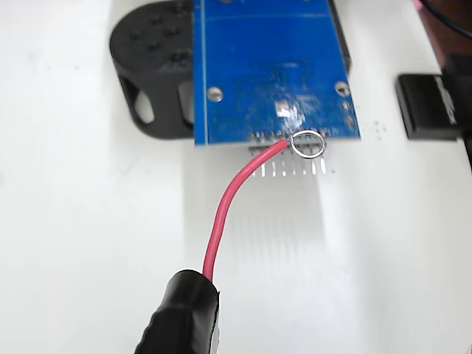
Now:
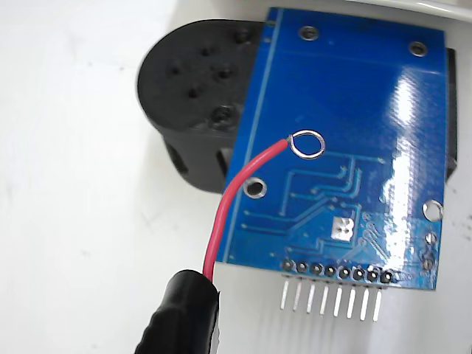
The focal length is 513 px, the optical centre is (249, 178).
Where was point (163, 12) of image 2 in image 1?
[101, 22]
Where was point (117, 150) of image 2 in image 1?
[86, 124]
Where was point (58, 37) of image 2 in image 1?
[16, 56]
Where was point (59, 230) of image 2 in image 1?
[48, 195]
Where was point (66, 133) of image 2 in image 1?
[39, 122]
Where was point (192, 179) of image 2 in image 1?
[155, 129]
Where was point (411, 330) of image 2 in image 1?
[354, 202]
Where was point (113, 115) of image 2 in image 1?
[77, 101]
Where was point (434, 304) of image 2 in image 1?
[367, 181]
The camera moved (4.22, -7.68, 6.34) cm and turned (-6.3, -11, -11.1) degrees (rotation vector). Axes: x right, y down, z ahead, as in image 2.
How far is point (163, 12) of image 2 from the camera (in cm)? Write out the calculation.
In image 1: (101, 22)
Lens distortion: too large to triangulate
Estimated depth: about 33.3 cm
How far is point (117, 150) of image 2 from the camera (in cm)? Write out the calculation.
In image 1: (86, 124)
Lens distortion: too large to triangulate
Estimated depth: about 29.6 cm
